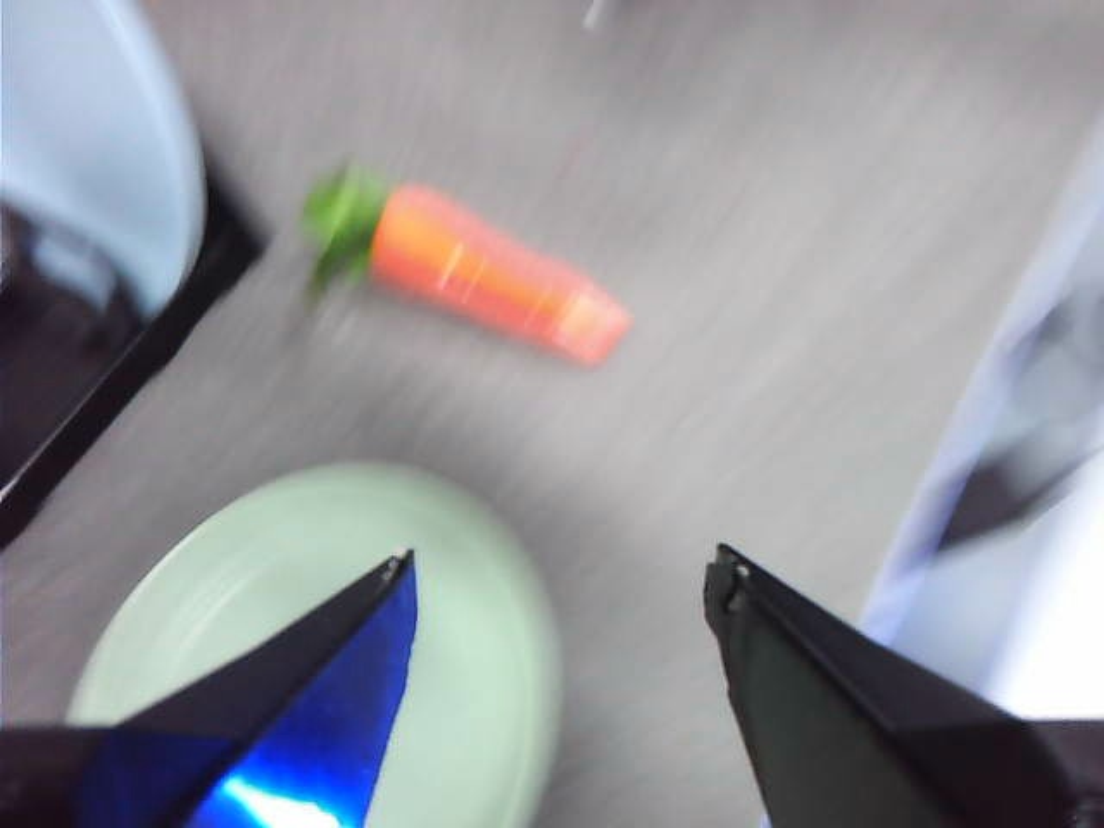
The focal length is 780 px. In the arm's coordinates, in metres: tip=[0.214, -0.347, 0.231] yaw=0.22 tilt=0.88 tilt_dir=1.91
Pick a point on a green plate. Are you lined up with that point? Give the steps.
Green plate: at (473, 740)
Spot straight below the gripper: (644, 743)
Gap right in the image: about -0.071 m
Gap up in the image: about 0.002 m
Image right, in the arm's axes = (cos(yaw), sin(yaw)) = (cos(0.22), sin(0.22)) = (0.976, 0.218)
Image up, in the arm's axes = (-sin(yaw), cos(yaw)) = (-0.218, 0.976)
Move = gap right * image right + gap up * image up = -0.071 * (0.976, 0.218) + 0.002 * (-0.218, 0.976) = (-0.070, -0.014) m
Goal = tip + move = (0.214, -0.347) + (-0.070, -0.014) = (0.144, -0.361) m
Length of the move = sqrt((-0.070)^2 + (-0.014)^2) = 0.071 m
Lined up (within 0.02 m)? 0.071 >= 0.02, so no
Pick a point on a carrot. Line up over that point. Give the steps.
Carrot: at (423, 245)
Spot straight below the gripper: (644, 743)
Gap right in the image: about -0.103 m
Gap up in the image: about 0.245 m
Image right, in the arm's axes = (cos(yaw), sin(yaw)) = (cos(0.22), sin(0.22)) = (0.976, 0.218)
Image up, in the arm's axes = (-sin(yaw), cos(yaw)) = (-0.218, 0.976)
Move = gap right * image right + gap up * image up = -0.103 * (0.976, 0.218) + 0.245 * (-0.218, 0.976) = (-0.154, 0.217) m
Goal = tip + move = (0.214, -0.347) + (-0.154, 0.217) = (0.060, -0.130) m
Length of the move = sqrt((-0.154)^2 + 0.217^2) = 0.266 m
Lined up already (within 0.02 m)? 0.266 >= 0.02, so no
